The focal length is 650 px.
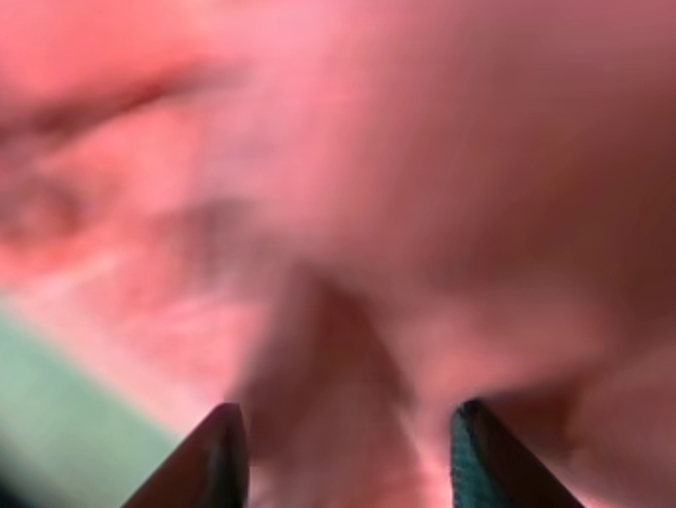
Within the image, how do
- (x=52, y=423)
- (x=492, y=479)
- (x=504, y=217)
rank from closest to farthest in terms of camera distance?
(x=492, y=479) → (x=504, y=217) → (x=52, y=423)

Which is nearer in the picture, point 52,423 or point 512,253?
point 512,253

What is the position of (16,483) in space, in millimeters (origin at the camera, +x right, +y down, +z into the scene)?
(-119, 85, 243)

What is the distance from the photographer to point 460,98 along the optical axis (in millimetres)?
90

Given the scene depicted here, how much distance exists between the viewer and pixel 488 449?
3.17 inches

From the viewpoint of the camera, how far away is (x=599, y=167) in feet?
0.28

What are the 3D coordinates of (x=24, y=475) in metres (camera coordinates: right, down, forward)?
(-0.113, 0.080, 0.238)

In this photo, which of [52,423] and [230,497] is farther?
[52,423]

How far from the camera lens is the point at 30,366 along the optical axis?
200 millimetres

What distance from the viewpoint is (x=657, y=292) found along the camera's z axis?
89mm

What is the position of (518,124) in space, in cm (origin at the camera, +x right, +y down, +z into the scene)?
(2.5, -1.8, 8.8)

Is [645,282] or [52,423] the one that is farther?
[52,423]

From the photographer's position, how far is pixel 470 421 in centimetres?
8.9

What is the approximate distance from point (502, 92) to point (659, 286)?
34mm

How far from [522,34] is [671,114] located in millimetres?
21

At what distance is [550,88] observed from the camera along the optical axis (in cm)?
8.3

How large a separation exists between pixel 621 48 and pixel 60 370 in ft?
0.57

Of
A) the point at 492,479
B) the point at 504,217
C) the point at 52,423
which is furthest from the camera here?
the point at 52,423

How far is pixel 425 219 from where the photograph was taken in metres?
0.10

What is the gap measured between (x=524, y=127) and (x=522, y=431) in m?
0.05

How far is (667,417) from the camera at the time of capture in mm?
96
